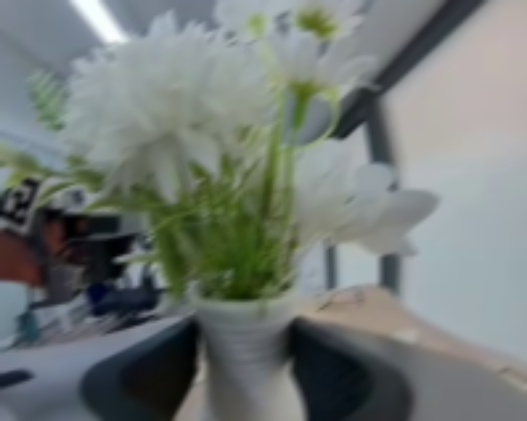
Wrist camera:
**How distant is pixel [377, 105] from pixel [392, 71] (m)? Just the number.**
0.226

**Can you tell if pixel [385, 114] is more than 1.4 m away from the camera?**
No

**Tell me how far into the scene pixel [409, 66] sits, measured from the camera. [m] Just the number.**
0.730

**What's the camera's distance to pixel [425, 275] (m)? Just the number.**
0.824

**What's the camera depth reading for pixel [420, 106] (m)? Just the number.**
0.761

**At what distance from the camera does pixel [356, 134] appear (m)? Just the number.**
1.318

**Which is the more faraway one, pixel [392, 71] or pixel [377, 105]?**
pixel [377, 105]

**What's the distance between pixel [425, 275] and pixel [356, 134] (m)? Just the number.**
0.979

